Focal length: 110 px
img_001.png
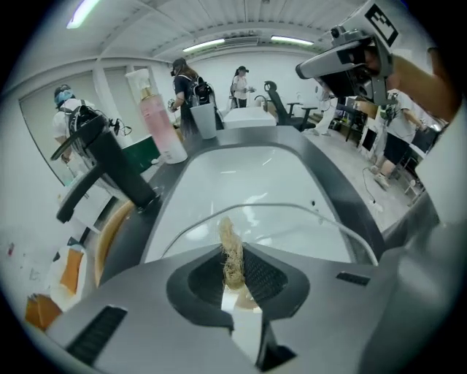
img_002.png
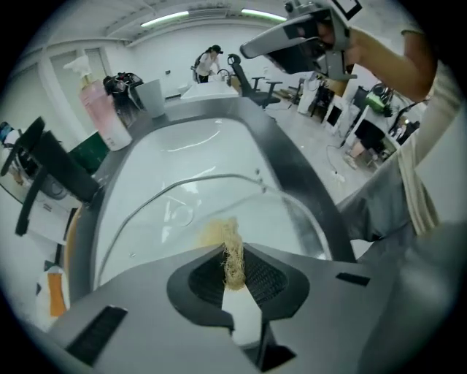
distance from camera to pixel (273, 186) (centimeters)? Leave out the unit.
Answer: 16.2
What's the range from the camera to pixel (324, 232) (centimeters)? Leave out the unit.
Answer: 11.5
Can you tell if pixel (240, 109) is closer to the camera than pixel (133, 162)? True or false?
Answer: False
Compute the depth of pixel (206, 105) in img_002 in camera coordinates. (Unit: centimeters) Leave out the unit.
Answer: 32.2
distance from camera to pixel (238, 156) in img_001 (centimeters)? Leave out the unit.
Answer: 31.6
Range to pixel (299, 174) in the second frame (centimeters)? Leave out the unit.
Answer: 16.3
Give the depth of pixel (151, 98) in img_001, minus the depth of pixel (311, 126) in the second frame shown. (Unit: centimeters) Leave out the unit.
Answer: -179.3
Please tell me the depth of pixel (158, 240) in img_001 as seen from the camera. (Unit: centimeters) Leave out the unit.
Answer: 15.4
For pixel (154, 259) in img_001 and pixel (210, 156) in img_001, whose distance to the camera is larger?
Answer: pixel (210, 156) in img_001
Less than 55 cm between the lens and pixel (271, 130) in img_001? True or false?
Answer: True
